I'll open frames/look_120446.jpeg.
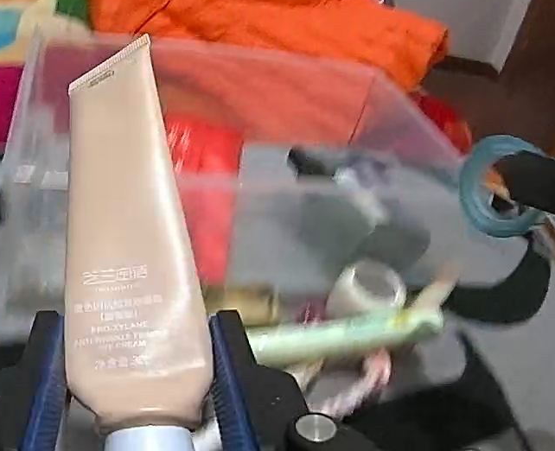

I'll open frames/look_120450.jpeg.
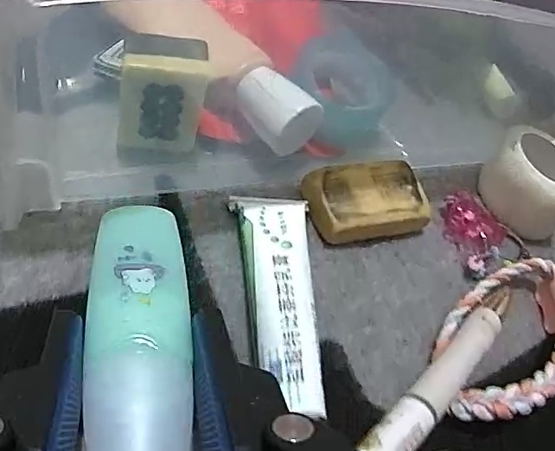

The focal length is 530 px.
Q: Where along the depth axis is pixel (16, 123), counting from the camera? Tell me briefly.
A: Maybe 11.1 cm.
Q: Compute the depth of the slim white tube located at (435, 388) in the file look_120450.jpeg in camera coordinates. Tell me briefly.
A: Roughly 12.7 cm.
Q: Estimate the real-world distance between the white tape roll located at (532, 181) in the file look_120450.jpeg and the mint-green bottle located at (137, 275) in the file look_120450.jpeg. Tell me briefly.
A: It comes to 13.8 cm.
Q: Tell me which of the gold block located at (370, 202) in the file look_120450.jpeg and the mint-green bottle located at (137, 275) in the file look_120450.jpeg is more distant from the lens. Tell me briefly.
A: The gold block lies farther out.
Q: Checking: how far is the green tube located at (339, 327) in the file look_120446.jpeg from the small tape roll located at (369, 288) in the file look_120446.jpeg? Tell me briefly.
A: I get 3.7 cm.
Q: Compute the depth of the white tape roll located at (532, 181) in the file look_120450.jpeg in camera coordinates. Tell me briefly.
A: The depth is 17.4 cm.
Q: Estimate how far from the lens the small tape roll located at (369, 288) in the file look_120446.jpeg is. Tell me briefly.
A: It's roughly 28.0 cm from the lens.
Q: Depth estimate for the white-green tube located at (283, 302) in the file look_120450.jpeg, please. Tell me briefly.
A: Somewhere near 13.2 cm.
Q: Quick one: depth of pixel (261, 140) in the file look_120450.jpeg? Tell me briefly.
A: Looks like 15.1 cm.
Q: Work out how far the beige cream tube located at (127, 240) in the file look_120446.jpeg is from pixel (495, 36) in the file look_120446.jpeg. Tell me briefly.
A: 273.7 cm or so.
